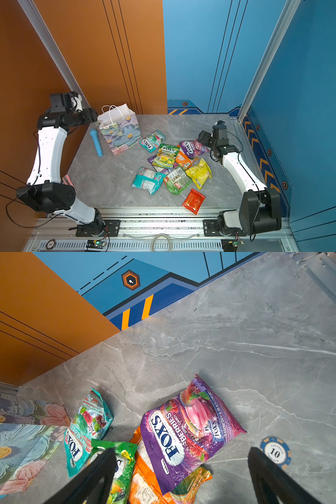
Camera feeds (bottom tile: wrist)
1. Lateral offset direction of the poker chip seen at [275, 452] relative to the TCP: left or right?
right
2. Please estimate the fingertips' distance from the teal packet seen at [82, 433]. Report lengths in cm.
37.2 centimeters
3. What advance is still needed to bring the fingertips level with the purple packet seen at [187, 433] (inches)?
4.6 inches
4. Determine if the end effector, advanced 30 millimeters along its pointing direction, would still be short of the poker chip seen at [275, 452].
yes
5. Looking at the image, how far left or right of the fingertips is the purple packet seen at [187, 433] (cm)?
1.3 centimeters right
